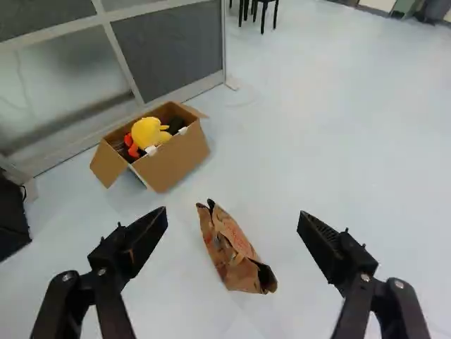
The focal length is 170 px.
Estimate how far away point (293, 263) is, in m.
0.809
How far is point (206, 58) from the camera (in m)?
1.417
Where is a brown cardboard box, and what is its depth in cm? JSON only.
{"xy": [160, 169], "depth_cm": 89.3}
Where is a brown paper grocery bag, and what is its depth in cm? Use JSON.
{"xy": [240, 268], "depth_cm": 56.5}
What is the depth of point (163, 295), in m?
0.737
